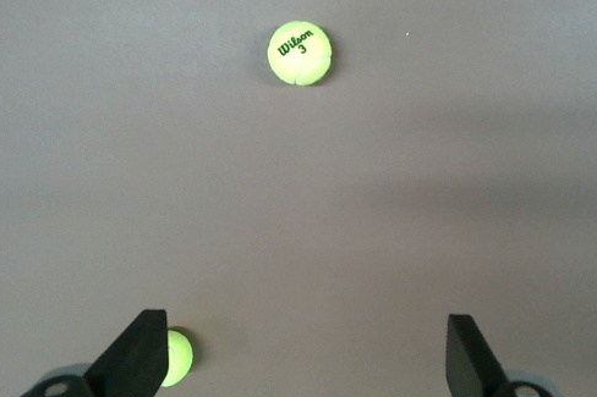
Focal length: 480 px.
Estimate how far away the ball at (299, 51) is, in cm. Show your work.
Actual size: about 6.6 cm
Edge pixels: (299, 21), (299, 84)
Apparent size = 84 - 21 = 63 px
Distance from the camera = focal length * actual size / apparent size = 480 * 6.6 / 63 = 50.3 cm
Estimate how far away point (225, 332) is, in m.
0.63
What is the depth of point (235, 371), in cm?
64.0
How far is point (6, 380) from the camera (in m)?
0.66
